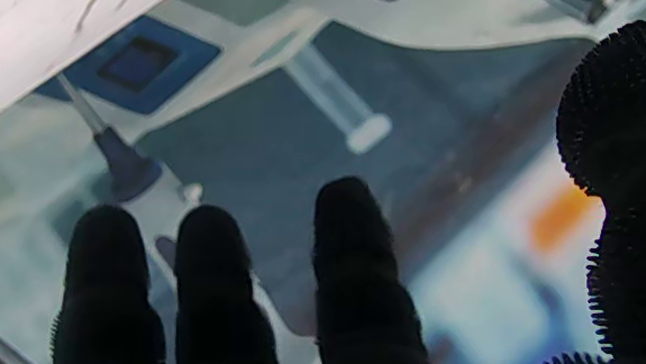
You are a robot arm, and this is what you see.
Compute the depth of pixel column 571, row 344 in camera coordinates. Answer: Somewhere near 18.6 inches.
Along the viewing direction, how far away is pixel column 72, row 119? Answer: Looks like 18.9 inches.
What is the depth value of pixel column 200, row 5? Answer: Maybe 19.8 inches.
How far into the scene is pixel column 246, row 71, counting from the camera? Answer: Close to 19.6 inches.
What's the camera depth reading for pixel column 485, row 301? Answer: About 18.6 inches from the camera.
